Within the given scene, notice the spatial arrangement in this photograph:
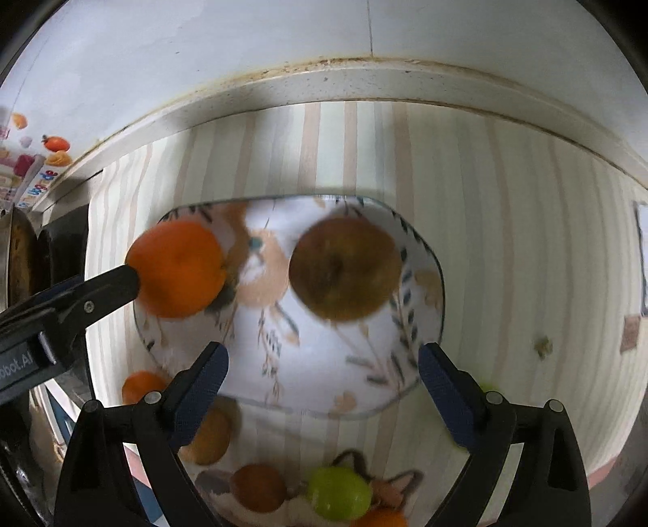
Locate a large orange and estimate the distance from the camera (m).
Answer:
[178,267], 0.145 m

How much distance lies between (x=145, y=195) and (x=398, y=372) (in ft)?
1.07

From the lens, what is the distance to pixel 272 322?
0.19m

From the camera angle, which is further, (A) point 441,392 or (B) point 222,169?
(B) point 222,169

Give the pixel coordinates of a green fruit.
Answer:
(338, 492)

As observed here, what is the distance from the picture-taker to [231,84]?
177 millimetres

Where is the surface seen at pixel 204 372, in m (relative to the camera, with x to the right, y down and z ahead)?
(-0.046, 0.039, 0.087)

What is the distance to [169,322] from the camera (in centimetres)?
21.2

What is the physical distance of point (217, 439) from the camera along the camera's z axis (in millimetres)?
174

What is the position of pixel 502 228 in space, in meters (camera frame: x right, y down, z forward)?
(0.153, -0.039, 0.168)

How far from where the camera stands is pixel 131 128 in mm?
208

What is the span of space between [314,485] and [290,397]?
0.09m

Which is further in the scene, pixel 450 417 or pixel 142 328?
pixel 142 328

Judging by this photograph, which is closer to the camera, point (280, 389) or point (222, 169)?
point (280, 389)

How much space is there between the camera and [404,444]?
17.5 cm

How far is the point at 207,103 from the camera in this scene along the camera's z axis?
19.4 cm

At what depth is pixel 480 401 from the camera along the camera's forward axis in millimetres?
64

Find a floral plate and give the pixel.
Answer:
[283, 365]

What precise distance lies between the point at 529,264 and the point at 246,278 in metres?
0.25

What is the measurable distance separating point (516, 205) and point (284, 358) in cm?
24.0

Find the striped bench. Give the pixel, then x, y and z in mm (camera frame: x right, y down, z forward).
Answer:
[506,227], at (157, -40, 167)

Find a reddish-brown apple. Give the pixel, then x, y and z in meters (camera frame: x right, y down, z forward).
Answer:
(344, 267), at (0.012, -0.004, 0.128)
